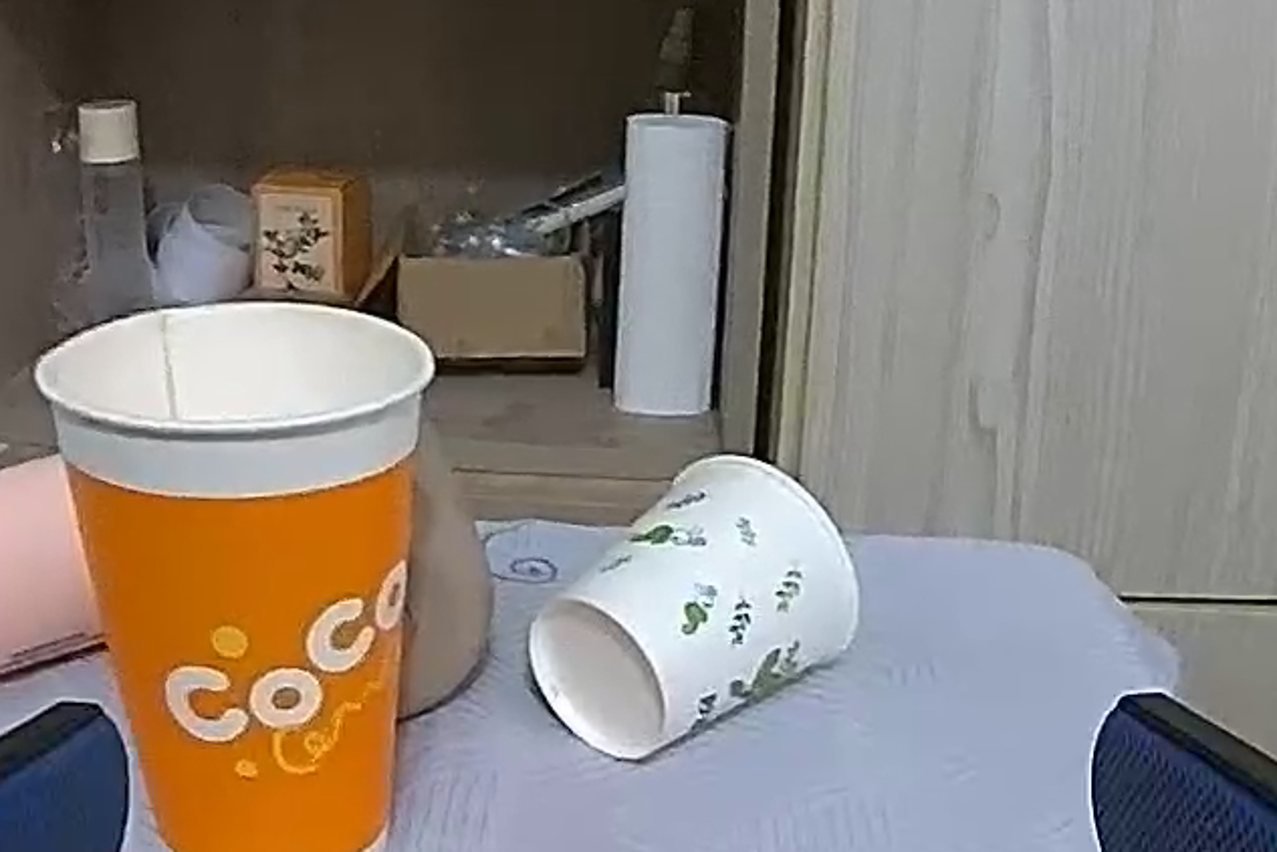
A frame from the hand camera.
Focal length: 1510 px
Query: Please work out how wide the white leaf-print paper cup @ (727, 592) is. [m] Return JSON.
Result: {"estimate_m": 0.062}
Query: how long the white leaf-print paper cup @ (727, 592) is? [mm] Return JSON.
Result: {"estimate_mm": 99}
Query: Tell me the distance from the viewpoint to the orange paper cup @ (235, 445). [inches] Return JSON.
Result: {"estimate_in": 11.7}
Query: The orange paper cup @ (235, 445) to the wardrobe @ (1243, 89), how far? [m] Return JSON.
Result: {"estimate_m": 0.593}
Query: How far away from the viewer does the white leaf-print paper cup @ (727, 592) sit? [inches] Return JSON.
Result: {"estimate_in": 16.6}
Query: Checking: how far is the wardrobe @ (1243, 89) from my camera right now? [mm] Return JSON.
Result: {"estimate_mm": 705}
